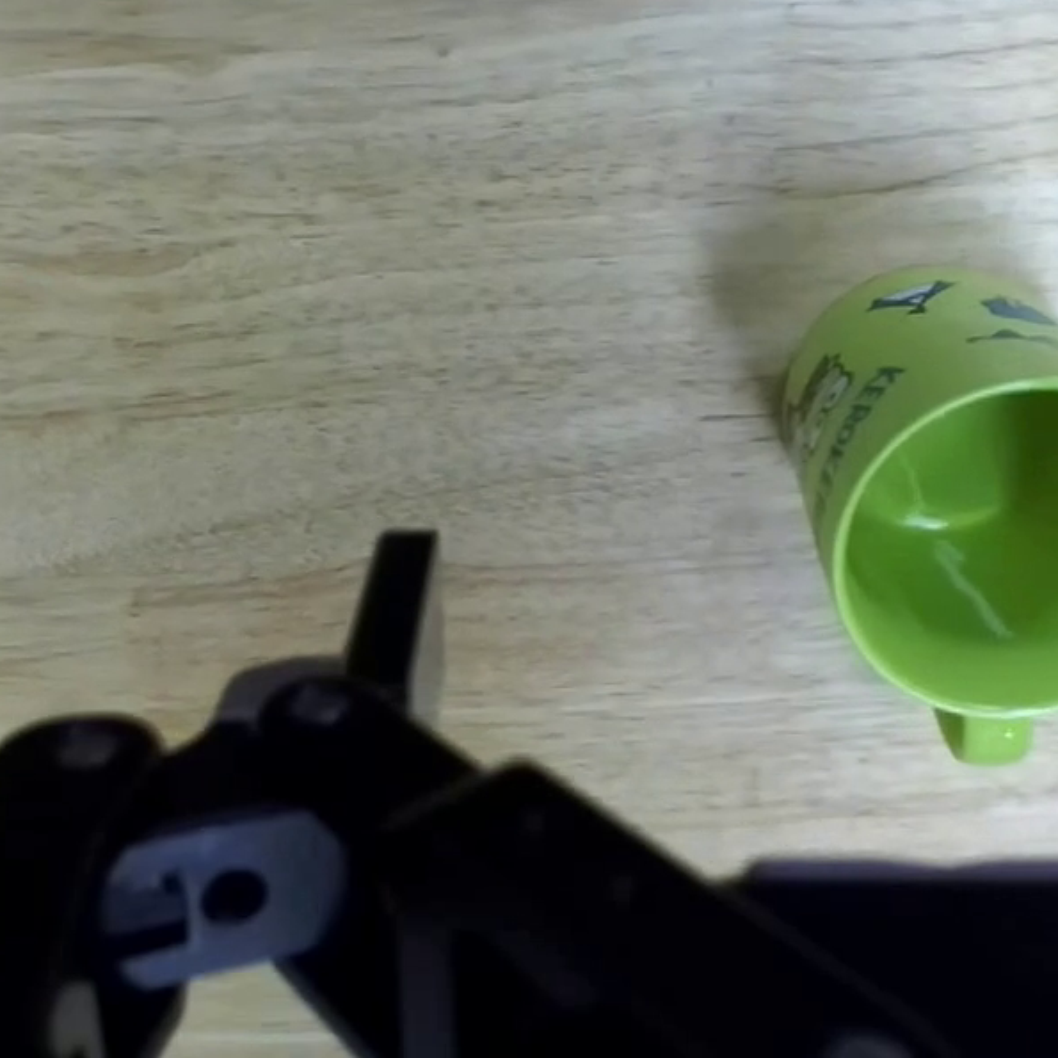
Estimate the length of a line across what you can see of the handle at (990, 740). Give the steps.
True size ~ 2.2 cm
Opposite edges: (942, 736), (1032, 745)
Apparent size = sqrt((1032 - 942)**2 + (745 - 736)**2) = 90 px
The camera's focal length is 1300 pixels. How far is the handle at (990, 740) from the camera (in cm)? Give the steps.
Depth = focal length * true size / apparent size = 1300 * 2.2 / 90 = 31.8 cm
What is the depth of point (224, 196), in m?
0.363
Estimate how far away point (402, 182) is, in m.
0.359
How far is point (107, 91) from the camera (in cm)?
35.3
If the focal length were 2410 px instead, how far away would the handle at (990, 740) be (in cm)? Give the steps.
Depth = focal length * true size / apparent size = 2410 * 2.2 / 90 = 58.9 cm
